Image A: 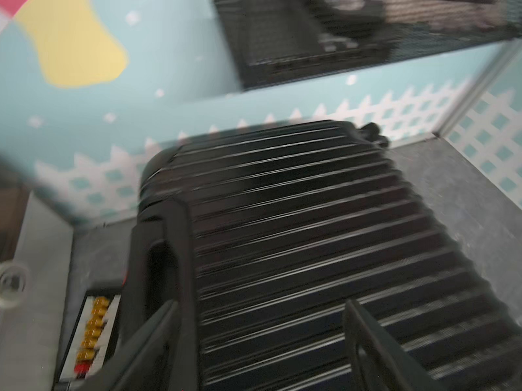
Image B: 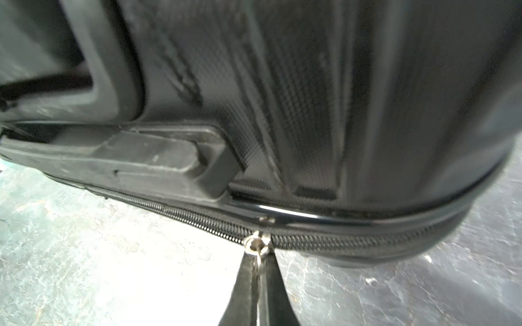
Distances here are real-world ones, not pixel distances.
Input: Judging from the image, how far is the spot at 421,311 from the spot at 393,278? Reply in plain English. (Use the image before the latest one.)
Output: The distance is about 1.2 inches.
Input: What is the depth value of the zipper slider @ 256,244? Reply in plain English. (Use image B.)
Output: About 3.6 inches.
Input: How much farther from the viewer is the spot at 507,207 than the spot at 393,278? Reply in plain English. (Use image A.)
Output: Close to 12.3 inches.
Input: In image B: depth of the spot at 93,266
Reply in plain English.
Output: The spot at 93,266 sits about 9.0 inches away.
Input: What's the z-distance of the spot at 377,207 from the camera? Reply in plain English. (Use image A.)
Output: Around 10.2 inches.
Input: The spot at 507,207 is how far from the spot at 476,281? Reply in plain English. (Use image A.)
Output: They're about 19.4 inches apart.
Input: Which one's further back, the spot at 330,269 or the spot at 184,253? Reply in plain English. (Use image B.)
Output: I think the spot at 184,253.
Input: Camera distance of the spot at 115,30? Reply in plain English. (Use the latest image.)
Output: Roughly 1.8 inches.
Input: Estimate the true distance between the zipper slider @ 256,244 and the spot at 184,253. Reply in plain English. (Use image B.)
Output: ~6.0 inches
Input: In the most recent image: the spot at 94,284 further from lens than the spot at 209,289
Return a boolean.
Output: True
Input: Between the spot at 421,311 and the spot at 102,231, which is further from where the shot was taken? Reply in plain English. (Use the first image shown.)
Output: I'd go with the spot at 102,231.
